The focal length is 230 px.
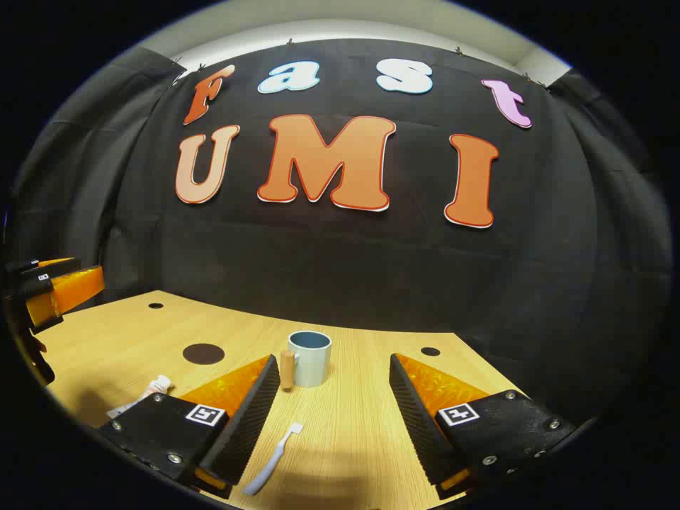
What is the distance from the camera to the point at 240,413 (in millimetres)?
68

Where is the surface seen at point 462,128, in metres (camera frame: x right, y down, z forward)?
(0.367, -0.429, 0.499)

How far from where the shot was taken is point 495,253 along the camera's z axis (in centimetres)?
55.5

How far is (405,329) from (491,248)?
1.228 ft

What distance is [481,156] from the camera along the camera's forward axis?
50.3 centimetres

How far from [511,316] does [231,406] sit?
0.826m

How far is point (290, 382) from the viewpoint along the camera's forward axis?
296 mm

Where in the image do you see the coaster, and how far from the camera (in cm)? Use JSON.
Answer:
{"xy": [203, 353], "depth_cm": 36.1}

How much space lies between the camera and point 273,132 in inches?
21.99

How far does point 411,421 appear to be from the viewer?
3.04 inches

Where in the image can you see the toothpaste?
(143, 394)

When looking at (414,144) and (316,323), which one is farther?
(316,323)

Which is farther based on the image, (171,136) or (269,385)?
(171,136)

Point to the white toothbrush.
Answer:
(273, 461)

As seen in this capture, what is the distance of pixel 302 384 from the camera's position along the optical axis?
1.056 feet

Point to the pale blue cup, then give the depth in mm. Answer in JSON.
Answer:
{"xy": [309, 358], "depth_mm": 316}

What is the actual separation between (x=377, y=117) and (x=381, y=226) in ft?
1.176

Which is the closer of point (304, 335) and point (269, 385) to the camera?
point (269, 385)

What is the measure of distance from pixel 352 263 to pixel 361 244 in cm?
6.6

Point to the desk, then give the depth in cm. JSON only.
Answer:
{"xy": [367, 418], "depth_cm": 25.1}

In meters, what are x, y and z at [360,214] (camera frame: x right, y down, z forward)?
(0.053, -0.121, 0.581)

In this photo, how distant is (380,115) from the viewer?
52.2cm
